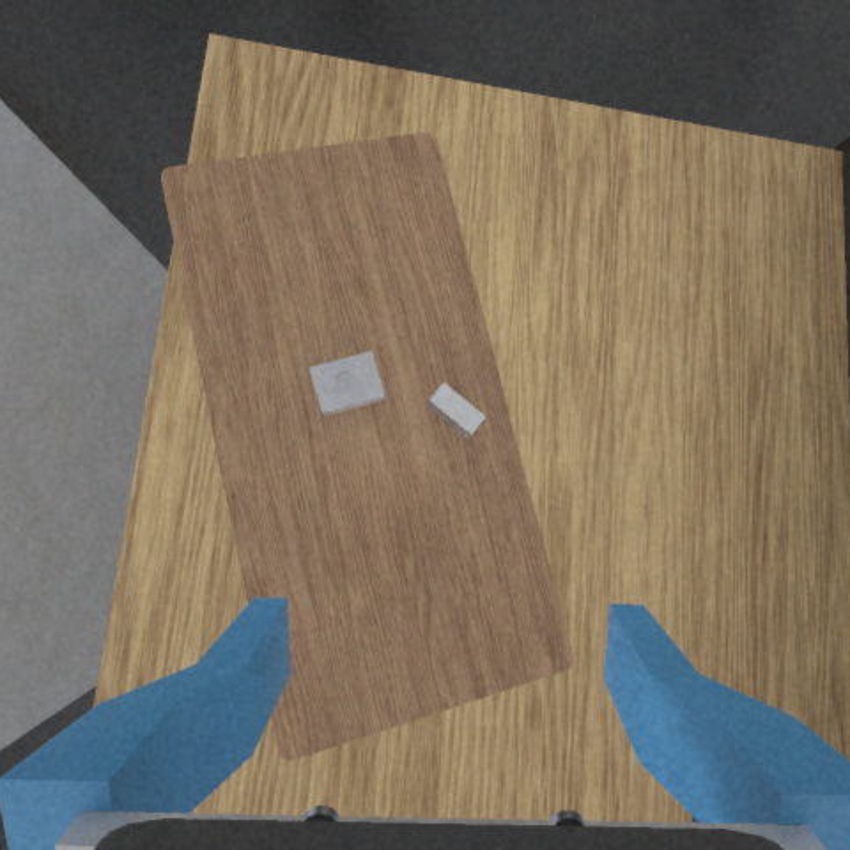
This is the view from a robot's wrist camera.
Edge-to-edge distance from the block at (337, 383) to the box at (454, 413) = 1.6 inches
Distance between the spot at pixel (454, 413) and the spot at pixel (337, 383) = 4.6 inches
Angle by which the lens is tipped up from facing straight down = 9°
